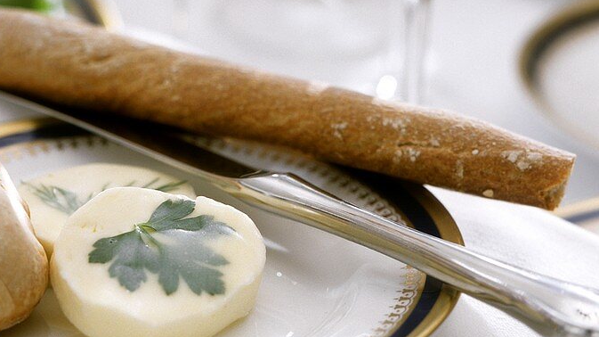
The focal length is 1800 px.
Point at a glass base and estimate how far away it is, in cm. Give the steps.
Position in the image: (309, 14)
Edge pixels: (219, 11), (387, 18)
Size in the image = sqrt((387 - 219)^2 + (18 - 11)^2) = 168 px
Physical size ≈ 6.9 cm
Distance = focal length * physical size / size in the image = 1800 * 6.9 / 168 = 73.9 cm
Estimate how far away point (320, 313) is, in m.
0.43
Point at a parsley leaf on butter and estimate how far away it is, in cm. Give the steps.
Position in the image: (74, 201)
Edge pixels: (33, 193), (184, 182)
Size in the image = sqrt((184 - 33)^2 + (193 - 182)^2) = 151 px
Physical size ≈ 3.8 cm
Distance = focal length * physical size / size in the image = 1800 * 3.8 / 151 = 45.3 cm
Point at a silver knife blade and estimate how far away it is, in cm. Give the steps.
Position in the image: (150, 142)
Edge pixels: (5, 93), (263, 173)
Size in the image = sqrt((263 - 5)^2 + (173 - 93)^2) = 270 px
Physical size ≈ 7.2 cm
Distance = focal length * physical size / size in the image = 1800 * 7.2 / 270 = 48.0 cm
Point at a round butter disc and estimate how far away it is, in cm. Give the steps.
Position in the image: (157, 269)
Edge pixels: (51, 273), (264, 263)
Size in the image = sqrt((264 - 51)^2 + (273 - 263)^2) = 213 px
Physical size ≈ 4.9 cm
Distance = focal length * physical size / size in the image = 1800 * 4.9 / 213 = 41.4 cm
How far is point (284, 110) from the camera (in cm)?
48.0
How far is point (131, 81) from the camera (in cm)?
49.3
